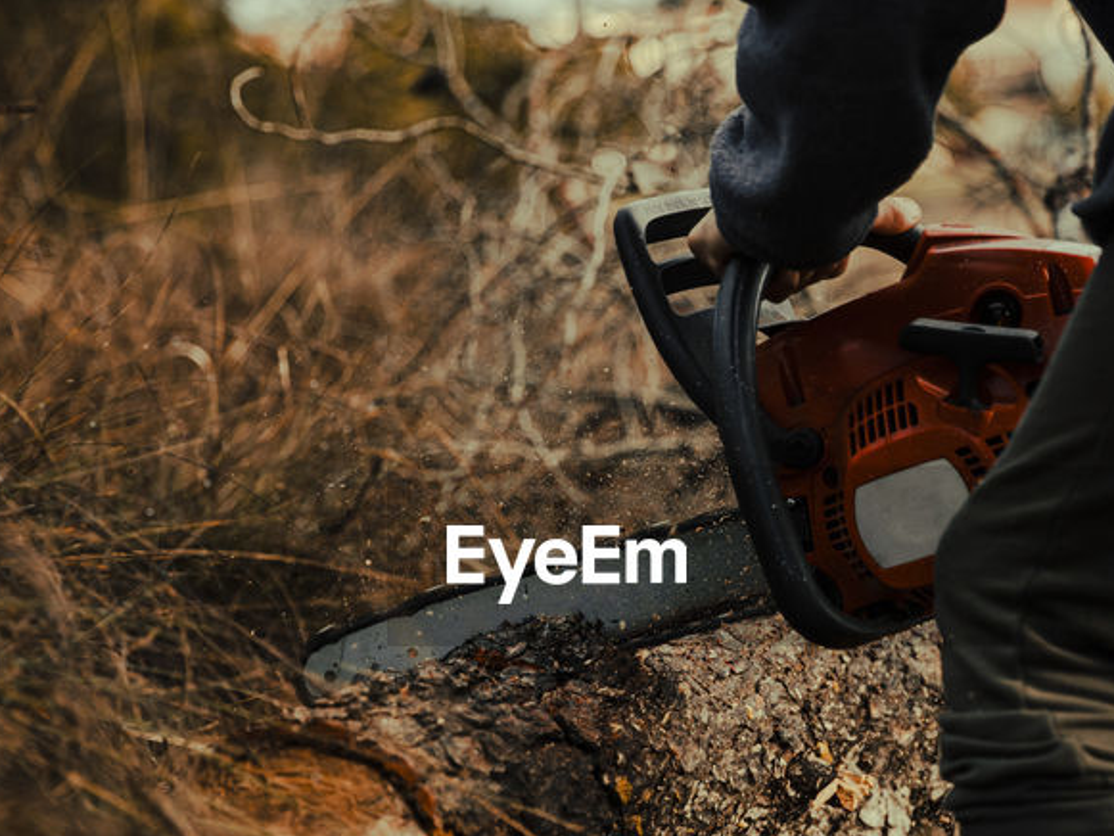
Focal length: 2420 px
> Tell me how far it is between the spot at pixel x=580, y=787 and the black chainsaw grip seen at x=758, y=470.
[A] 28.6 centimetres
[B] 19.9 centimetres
B
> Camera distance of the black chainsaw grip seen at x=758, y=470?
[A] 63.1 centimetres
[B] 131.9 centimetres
B
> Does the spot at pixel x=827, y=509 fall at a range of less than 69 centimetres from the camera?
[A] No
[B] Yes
A
